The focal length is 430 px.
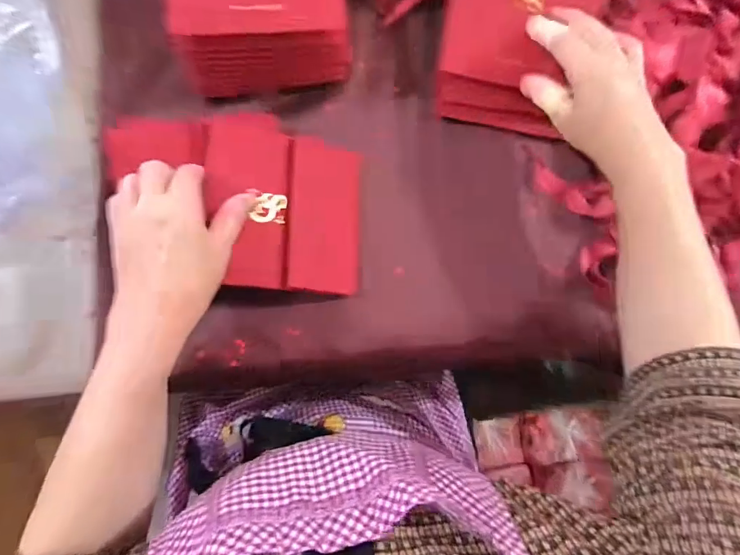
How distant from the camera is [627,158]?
352mm

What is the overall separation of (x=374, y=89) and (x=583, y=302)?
0.29 metres

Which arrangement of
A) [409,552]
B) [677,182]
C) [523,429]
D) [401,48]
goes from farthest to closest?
[523,429]
[401,48]
[677,182]
[409,552]

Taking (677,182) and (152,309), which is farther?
(677,182)

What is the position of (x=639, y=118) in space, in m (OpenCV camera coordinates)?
(0.212, -0.126, 0.349)

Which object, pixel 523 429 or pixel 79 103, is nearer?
pixel 79 103

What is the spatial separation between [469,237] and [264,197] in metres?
0.21

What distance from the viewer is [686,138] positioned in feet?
1.35

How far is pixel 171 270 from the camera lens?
0.941 ft

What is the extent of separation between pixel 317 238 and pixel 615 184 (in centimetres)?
25.4

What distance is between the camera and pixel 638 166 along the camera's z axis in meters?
0.35

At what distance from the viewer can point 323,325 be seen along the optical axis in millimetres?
436

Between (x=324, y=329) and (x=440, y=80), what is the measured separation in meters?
0.27

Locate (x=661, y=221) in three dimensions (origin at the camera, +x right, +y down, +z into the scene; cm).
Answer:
(22.8, -4.4, 34.6)

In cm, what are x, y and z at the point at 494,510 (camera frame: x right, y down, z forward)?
(8.0, 15.0, 28.2)

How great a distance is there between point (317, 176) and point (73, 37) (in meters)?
0.26

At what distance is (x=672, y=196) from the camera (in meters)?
0.34

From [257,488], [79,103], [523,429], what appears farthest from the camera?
[523,429]

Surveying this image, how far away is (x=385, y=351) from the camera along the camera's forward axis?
44.7cm

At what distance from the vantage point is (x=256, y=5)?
1.163 ft

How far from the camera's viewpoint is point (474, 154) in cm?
43.9

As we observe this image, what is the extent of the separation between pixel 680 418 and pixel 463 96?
0.33m

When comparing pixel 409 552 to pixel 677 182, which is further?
pixel 677 182
